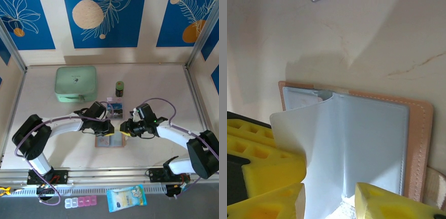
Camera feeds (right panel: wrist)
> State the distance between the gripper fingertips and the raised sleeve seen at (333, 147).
5.8 cm
